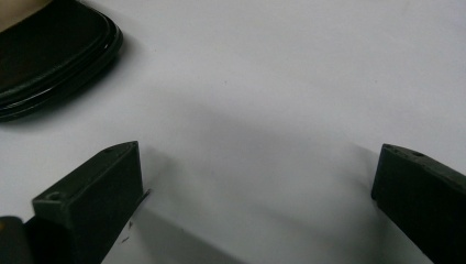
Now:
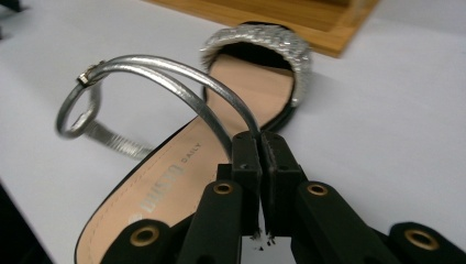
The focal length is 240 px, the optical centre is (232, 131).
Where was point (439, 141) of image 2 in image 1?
[421, 86]
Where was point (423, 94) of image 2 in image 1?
[392, 29]
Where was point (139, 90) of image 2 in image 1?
out of view
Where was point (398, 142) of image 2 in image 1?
[377, 92]
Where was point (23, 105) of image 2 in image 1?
out of view
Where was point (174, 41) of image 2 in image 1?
out of view
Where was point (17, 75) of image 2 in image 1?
out of view
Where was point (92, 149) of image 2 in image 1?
out of view
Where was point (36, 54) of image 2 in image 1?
out of view
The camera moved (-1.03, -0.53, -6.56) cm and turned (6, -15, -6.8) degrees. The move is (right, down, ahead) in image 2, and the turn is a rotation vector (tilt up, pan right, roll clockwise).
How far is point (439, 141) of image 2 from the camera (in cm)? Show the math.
Match in image 1: (421, 86)
Lens distortion: small
With the camera's turn undone = (421, 86) rotated by (-6, 15, 6.8) degrees = (554, 136)
Shift in x = 554 − 439 = 115 px
Pixels from centre = 554 − 232 = 322 px
Depth = (focal length × move right − pixels from centre × move ahead) ÷ shift = (240 × (-1.03) − 322 × (-6.56)) ÷ 115 = (-247.2 − (-2112.32)) ÷ 115 = 1865.12 ÷ 115 = 16.2 cm
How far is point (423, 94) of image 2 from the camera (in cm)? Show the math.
Match in image 1: (392, 29)
Lens distortion: small
With the camera's turn undone = (392, 29) rotated by (-6, 15, 6.8) degrees = (508, 63)
Shift in x = 508 − 423 = 85 px
Pixels from centre = 508 − 232 = 276 px
Depth = (focal length × move right − pixels from centre × move ahead) ÷ shift = (240 × (-1.03) − 276 × (-6.56)) ÷ 85 = (-247.2 − (-1810.56)) ÷ 85 = 1563.36 ÷ 85 = 18.4 cm
